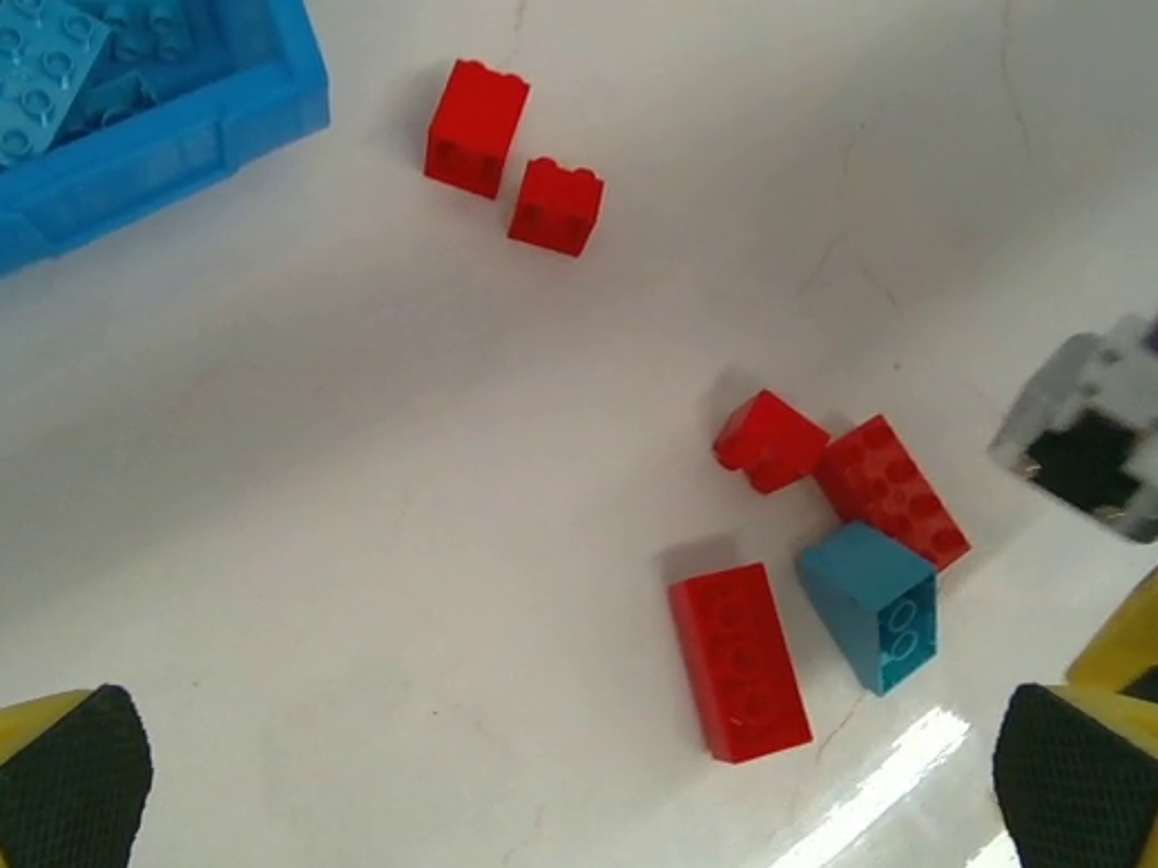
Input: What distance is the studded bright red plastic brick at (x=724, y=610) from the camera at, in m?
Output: Around 0.31 meters.
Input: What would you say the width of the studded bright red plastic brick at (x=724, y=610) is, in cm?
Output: Around 4 centimeters.
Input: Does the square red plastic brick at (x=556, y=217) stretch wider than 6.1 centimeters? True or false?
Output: False.
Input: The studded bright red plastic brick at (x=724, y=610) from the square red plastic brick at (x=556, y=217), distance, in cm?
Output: Around 16 centimeters.
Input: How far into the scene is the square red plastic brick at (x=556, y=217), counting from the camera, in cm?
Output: Around 34 centimeters.
